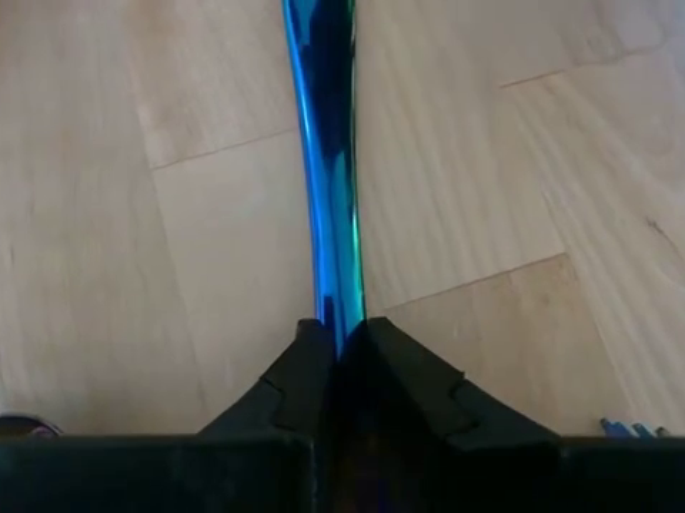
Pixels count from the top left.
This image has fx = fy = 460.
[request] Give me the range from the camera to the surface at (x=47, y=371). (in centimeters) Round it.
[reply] 10 cm
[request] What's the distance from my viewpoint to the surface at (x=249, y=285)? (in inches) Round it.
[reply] 4 in
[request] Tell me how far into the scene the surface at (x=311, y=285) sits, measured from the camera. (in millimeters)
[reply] 108 mm
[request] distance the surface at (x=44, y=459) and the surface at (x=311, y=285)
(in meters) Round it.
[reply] 0.08 m
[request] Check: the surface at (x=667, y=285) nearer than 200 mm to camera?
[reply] yep
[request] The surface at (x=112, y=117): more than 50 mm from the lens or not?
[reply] yep
